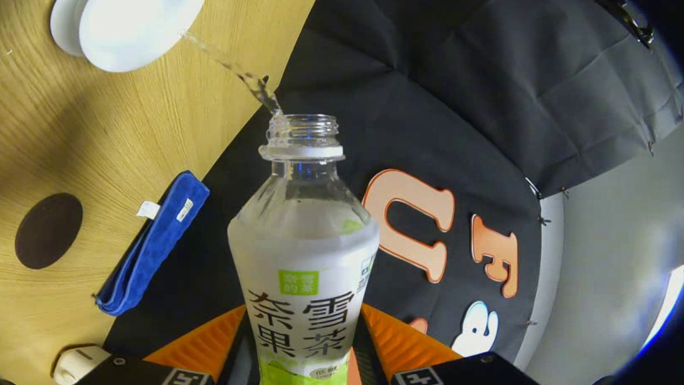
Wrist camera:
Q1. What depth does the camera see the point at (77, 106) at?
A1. approximately 12.2 centimetres

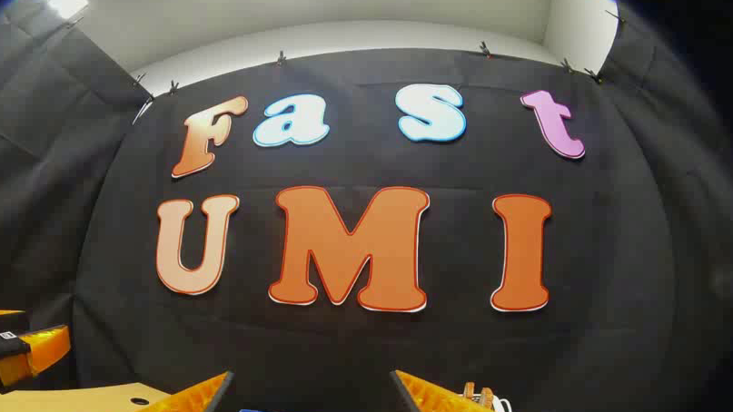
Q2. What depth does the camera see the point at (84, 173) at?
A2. approximately 67.8 centimetres

